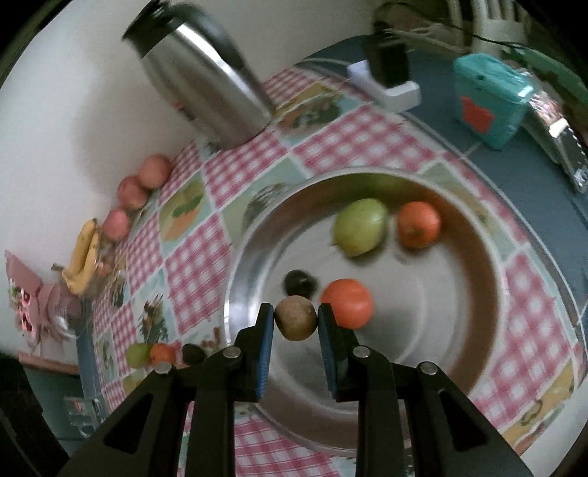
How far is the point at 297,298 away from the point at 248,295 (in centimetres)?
10.2

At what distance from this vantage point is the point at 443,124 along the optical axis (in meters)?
0.191

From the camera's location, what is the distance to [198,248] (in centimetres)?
28.7

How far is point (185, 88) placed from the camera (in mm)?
220

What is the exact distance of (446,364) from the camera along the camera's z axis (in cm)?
13.0

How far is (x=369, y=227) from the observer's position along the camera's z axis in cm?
16.5

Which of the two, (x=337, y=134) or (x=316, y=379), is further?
(x=337, y=134)

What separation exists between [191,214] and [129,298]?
216 millimetres

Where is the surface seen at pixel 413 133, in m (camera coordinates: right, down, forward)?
(0.138, -0.136, 0.204)

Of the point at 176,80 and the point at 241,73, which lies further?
the point at 241,73

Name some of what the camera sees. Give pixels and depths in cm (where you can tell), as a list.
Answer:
- green fruit (360, 226): 16.6 cm
- dark fruit (300, 283): 19.0 cm
- teal box (489, 99)
- white charger (399, 97): 20.1 cm

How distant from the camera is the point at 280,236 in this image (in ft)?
0.720

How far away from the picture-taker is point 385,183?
0.581 ft

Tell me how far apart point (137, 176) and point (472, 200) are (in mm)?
582

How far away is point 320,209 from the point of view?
0.695ft

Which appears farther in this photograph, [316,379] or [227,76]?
[227,76]

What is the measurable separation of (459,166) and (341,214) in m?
0.144

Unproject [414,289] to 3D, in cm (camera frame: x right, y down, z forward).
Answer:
(10.0, 3.1, 16.5)
